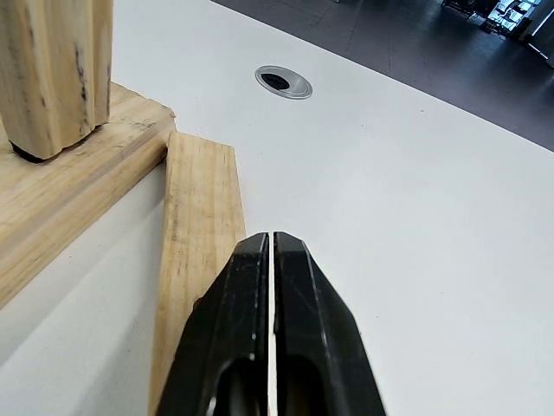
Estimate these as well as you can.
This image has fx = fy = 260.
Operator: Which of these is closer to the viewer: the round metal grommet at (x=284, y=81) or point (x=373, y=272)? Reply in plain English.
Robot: Between the round metal grommet at (x=284, y=81) and point (x=373, y=272), the one closer to the camera is point (x=373, y=272).
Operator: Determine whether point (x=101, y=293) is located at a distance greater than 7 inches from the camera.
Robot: No
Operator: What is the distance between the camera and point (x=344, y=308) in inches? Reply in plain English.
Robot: Along the camera's viewing axis, point (x=344, y=308) is 2.5 inches out.
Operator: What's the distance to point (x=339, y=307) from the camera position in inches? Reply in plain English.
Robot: Measured from the camera, point (x=339, y=307) is 2.5 inches away.
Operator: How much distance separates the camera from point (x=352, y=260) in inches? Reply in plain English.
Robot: From the lens, point (x=352, y=260) is about 7.5 inches away.
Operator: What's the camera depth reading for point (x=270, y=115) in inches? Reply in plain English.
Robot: Point (x=270, y=115) sits 10.7 inches from the camera.
